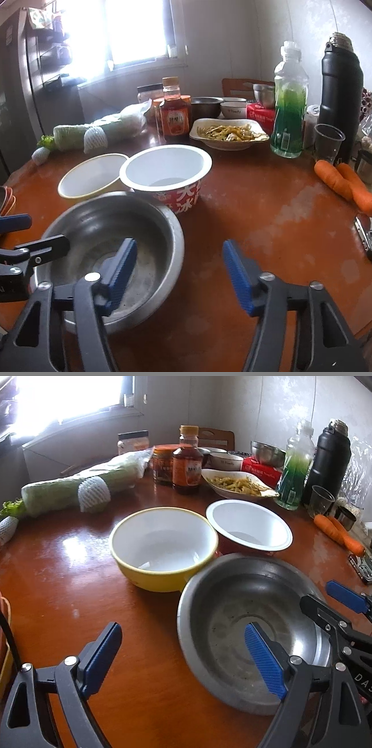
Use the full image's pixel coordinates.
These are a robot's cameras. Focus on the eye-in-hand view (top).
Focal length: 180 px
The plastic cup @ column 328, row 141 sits 228 mm from the camera.
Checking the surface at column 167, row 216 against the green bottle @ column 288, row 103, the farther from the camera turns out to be the green bottle @ column 288, row 103.
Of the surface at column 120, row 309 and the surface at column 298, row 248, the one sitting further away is the surface at column 298, row 248.
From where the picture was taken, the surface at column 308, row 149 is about 339 mm away.
